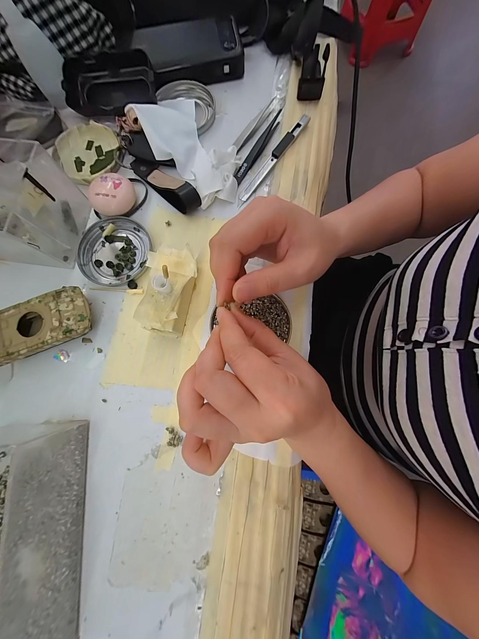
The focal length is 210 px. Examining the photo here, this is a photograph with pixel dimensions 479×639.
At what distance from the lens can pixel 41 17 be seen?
9.02 inches

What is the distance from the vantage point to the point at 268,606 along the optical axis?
6.81 inches

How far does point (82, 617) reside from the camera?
0.178 metres

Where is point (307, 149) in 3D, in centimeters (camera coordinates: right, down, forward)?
(8.1, -20.5, 25.6)

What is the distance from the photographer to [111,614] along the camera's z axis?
17.9 cm

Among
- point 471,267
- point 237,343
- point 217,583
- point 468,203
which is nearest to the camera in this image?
point 237,343

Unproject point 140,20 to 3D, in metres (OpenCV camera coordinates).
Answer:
(-0.140, -0.426, 0.303)

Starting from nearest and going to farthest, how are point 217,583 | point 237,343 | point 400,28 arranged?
point 237,343 → point 217,583 → point 400,28

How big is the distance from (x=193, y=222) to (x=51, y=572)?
345 millimetres

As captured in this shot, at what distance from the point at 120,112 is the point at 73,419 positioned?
0.353m

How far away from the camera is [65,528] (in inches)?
6.85

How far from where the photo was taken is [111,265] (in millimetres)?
234

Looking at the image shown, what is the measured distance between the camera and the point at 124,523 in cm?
19.1

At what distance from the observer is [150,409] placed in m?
0.209

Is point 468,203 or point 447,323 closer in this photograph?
point 447,323

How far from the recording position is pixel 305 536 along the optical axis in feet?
1.367

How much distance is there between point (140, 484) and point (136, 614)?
0.318ft

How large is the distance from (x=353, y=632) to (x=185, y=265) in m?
0.699

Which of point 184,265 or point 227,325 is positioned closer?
point 227,325

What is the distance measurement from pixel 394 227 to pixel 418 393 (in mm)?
190

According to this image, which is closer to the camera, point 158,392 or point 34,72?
point 158,392

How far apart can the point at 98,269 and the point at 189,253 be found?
4.48 inches

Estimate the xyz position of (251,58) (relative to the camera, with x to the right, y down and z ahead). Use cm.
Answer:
(1.7, -36.3, 29.7)
